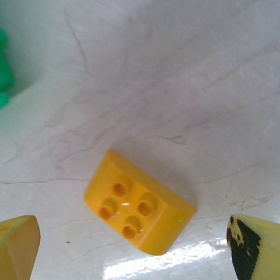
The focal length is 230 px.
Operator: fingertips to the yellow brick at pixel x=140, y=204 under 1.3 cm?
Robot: No
